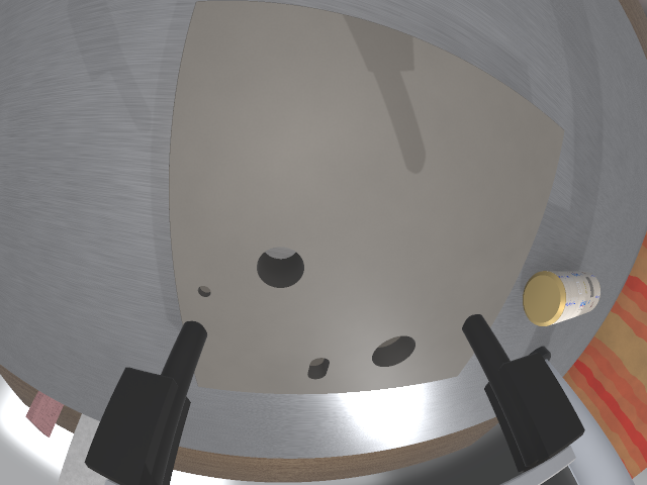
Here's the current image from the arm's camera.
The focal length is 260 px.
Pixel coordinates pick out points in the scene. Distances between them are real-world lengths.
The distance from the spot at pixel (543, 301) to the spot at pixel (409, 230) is 0.181 m.
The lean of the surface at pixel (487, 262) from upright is 90°.
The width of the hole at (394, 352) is 0.031 m.
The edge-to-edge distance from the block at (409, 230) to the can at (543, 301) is 0.067 m.
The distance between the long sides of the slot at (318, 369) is 0.013 m.
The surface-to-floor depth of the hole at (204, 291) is 0.004 m.
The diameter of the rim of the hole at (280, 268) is 0.022 m.
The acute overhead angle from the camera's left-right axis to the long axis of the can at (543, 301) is 9°.
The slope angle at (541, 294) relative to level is 90°.
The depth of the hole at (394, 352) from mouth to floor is 0.019 m.
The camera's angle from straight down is 26°.
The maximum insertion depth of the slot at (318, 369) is 0.012 m.
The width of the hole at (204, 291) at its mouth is 0.007 m.
